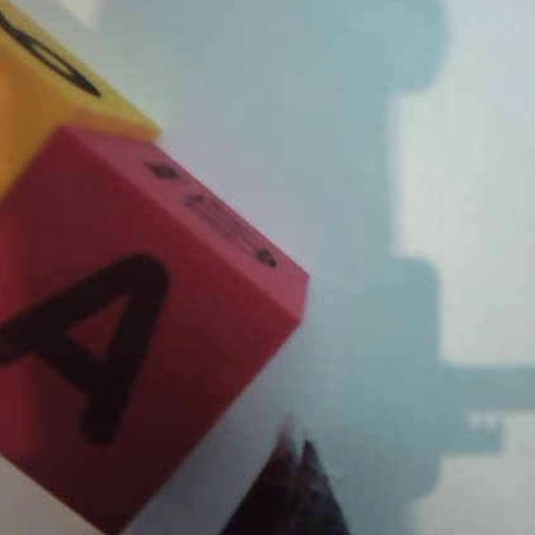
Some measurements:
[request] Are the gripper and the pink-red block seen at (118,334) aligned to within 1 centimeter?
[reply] no
